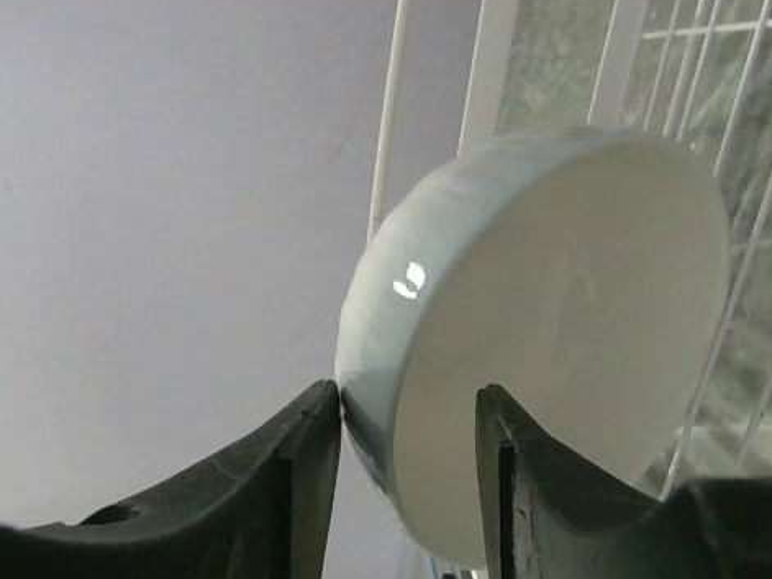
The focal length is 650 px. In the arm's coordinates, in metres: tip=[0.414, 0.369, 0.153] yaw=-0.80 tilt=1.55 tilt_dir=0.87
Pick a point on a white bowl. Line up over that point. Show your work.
White bowl: pixel (553, 268)
Where the gripper would land: (429, 390)
Offset right in the picture ≈ 0.017 m
Offset up in the picture ≈ 0.026 m
Picture right, in the arm's axes = (cos(yaw), sin(yaw)) = (cos(-0.80), sin(-0.80)) = (0.697, -0.717)
Picture up, in the arm's axes = (-sin(yaw), cos(yaw)) = (0.717, 0.697)
Move = offset right × picture right + offset up × picture up = 0.017 × (0.697, -0.717) + 0.026 × (0.717, 0.697) = (0.030, 0.006) m
Goal = tip + move = (0.414, 0.369) + (0.030, 0.006) = (0.444, 0.375) m
Distance to move = √(0.030² + 0.006²) = 0.031 m
Lined up already (within 0.02 m)? 0.031 ≥ 0.02, so no
